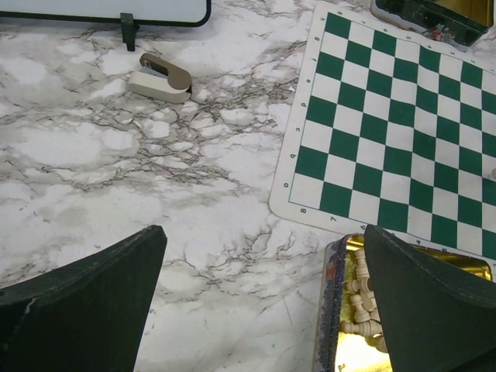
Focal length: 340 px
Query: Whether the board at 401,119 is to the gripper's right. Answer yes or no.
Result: Yes.
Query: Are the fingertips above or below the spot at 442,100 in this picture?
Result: Below.
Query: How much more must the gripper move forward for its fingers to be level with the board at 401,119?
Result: 28.2 cm.
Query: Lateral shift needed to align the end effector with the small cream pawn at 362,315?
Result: Right 9.2 cm.
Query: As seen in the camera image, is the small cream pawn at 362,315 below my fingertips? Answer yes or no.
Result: Yes.
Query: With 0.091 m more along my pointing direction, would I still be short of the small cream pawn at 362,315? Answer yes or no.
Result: No.
